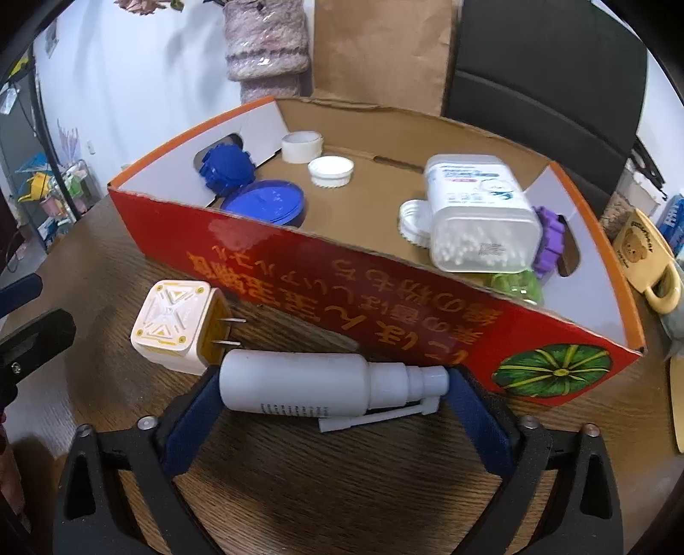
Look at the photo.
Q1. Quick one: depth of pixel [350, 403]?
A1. ~9.3 centimetres.

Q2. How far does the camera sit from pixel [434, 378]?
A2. ~10.2 centimetres.

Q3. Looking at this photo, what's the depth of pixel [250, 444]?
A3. ~10.0 centimetres.

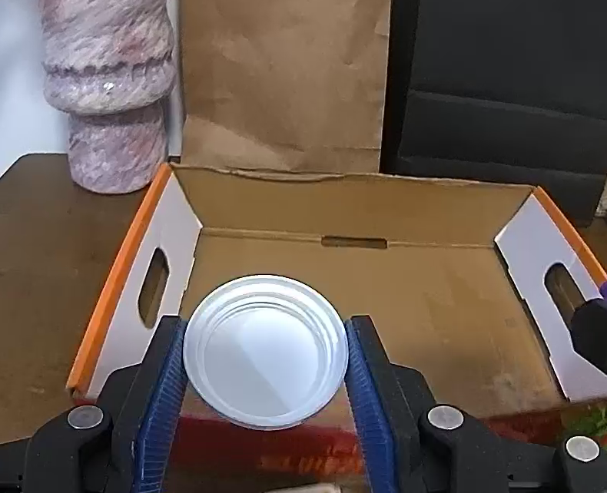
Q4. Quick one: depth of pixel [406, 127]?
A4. ~40.9 centimetres.

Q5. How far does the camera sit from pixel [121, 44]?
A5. ~34.7 centimetres.

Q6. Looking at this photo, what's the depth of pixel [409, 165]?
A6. ~43.1 centimetres.

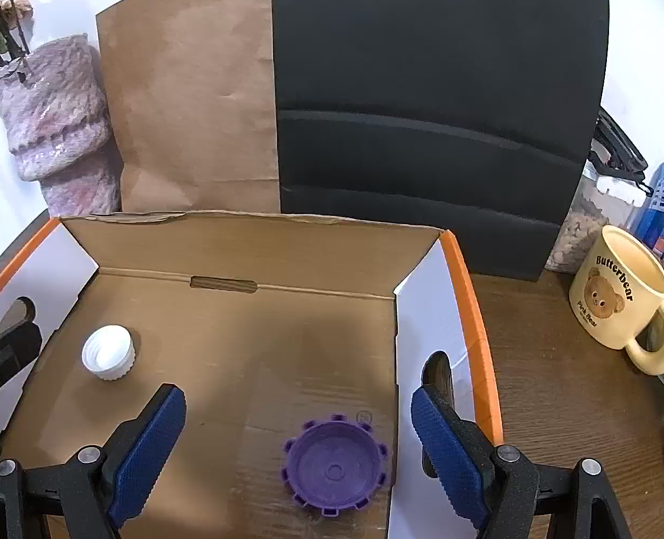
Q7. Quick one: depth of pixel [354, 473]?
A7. ~13.8 centimetres.

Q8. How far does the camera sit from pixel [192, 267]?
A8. ~24.7 centimetres.

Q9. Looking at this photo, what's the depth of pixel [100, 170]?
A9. ~30.1 centimetres.

